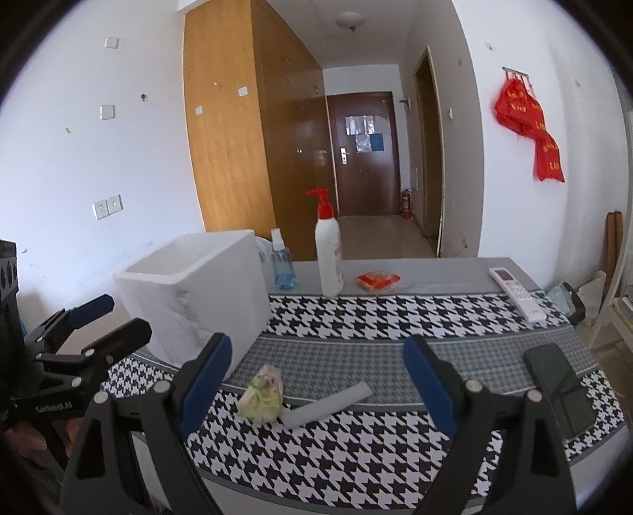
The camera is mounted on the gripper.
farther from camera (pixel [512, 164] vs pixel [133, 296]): pixel [512, 164]
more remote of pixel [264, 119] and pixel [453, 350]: pixel [264, 119]
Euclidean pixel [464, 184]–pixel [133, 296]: 5.7ft
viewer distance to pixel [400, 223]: 10.9ft
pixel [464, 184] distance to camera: 4.3ft
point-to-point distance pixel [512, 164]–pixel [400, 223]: 7.9ft
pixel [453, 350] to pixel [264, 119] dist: 5.0ft
